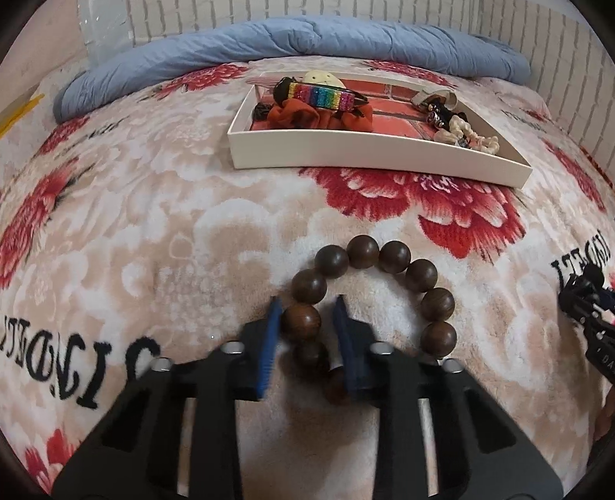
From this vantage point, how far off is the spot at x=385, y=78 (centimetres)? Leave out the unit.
30
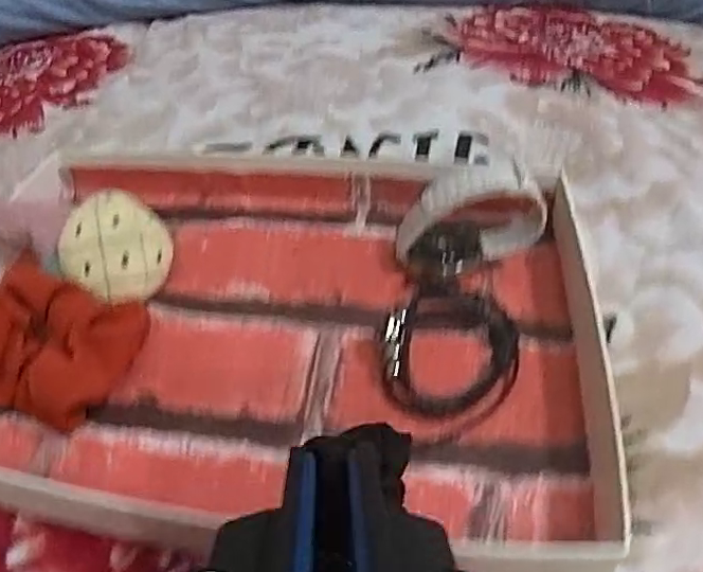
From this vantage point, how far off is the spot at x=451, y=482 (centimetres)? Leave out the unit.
25
